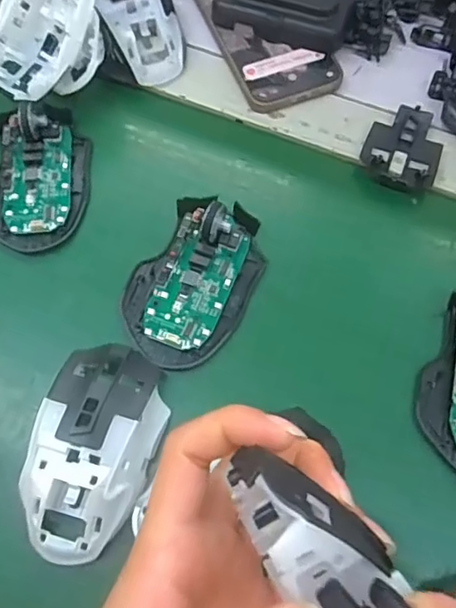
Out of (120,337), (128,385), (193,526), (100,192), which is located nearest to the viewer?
(193,526)

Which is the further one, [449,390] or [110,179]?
[110,179]

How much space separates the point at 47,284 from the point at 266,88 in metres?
0.21

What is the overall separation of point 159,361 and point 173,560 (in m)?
0.16

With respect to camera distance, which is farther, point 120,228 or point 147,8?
point 147,8

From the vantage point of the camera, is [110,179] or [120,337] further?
[110,179]

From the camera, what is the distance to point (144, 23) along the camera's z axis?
41.3 centimetres

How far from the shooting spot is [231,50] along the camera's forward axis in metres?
0.43

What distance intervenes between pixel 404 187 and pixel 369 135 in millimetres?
50

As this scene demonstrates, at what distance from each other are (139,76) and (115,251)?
0.485ft

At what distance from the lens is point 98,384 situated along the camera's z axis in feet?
1.00

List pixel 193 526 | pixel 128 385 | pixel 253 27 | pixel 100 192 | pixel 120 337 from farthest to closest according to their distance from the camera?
pixel 253 27
pixel 100 192
pixel 120 337
pixel 128 385
pixel 193 526

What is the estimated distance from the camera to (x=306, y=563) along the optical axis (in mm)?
160

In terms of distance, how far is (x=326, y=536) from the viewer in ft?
0.53

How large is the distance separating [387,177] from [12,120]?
0.27m

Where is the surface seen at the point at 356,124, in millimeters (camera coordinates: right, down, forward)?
(95, -133, 409)

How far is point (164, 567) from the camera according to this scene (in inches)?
7.22

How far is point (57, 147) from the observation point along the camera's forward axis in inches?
15.54

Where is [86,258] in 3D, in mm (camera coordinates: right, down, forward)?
(-95, -31, 369)

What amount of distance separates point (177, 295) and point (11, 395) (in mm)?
117

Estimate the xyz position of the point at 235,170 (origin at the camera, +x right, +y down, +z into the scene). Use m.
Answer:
(0.005, -0.095, 0.396)

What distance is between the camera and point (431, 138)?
15.85 inches

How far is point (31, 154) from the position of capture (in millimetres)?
389
